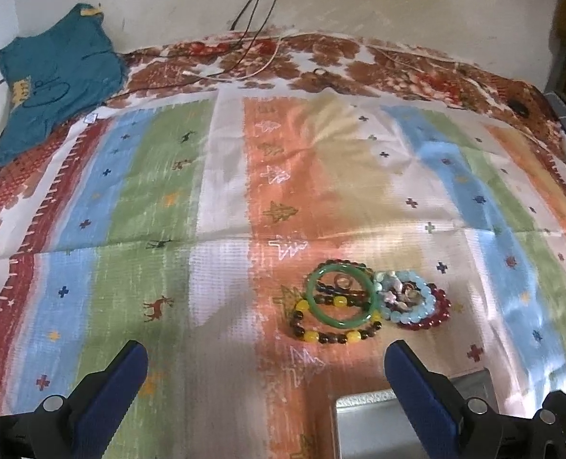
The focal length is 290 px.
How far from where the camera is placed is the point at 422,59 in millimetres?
780

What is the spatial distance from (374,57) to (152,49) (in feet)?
2.245

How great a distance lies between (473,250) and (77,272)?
507mm

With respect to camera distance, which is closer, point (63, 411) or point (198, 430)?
point (63, 411)

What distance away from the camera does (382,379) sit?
23.8cm

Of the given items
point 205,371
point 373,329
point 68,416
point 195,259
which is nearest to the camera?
point 68,416

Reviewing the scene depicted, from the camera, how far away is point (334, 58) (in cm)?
74.2

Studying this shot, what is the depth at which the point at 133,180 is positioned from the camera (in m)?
0.396

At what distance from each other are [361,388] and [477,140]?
0.644m

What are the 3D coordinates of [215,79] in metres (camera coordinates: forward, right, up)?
(0.648, -0.160, 0.377)

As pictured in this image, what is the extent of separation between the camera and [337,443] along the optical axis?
0.489 ft

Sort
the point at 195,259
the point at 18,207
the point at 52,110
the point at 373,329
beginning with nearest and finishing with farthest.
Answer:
the point at 373,329, the point at 195,259, the point at 18,207, the point at 52,110

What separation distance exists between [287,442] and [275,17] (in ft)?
3.368

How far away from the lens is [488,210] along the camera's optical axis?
0.395 metres

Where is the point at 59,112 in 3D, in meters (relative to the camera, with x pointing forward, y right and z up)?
(0.533, -0.547, 0.316)

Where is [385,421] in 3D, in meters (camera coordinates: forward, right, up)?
(0.207, 0.094, -0.166)

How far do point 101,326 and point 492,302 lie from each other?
1.499 ft

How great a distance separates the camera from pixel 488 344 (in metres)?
0.249

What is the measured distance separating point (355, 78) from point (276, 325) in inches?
27.04

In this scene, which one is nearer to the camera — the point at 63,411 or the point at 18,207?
the point at 63,411

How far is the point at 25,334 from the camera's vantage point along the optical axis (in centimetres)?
22.4

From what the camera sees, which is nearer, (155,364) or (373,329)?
(155,364)

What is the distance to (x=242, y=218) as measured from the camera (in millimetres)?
358
